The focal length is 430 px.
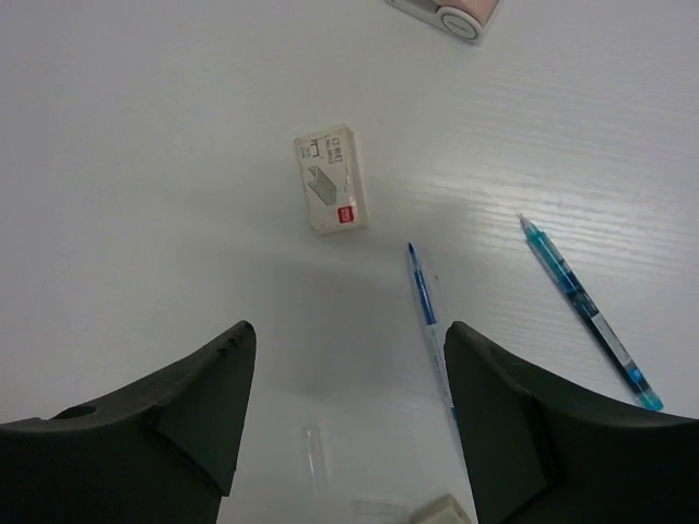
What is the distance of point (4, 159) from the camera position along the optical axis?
28.8 centimetres

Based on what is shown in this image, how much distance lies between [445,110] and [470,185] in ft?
0.137

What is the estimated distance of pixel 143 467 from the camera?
7.1 centimetres

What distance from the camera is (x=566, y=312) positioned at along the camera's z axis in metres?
0.226

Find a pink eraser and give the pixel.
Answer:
(448,13)

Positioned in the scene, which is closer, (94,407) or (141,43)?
(94,407)

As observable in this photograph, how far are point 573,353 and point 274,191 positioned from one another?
18.8 centimetres

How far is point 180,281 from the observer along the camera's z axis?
27.0 centimetres

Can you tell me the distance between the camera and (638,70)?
20.8 cm

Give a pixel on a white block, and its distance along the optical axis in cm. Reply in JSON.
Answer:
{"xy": [330, 180], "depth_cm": 23.0}

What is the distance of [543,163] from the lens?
22.1 centimetres

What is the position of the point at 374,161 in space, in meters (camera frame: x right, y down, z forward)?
(0.011, -0.058, 0.239)

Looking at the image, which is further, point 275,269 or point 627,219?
point 275,269

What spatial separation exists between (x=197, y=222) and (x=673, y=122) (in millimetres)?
262

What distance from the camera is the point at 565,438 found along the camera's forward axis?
0.065 m

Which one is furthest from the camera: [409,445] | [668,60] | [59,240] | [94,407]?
[59,240]

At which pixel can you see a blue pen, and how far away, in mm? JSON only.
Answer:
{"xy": [431, 328], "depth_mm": 239}

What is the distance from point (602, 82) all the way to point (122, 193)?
0.925ft

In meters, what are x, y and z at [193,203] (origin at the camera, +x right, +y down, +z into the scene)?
(-0.099, -0.038, 0.263)

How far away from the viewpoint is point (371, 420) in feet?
0.835
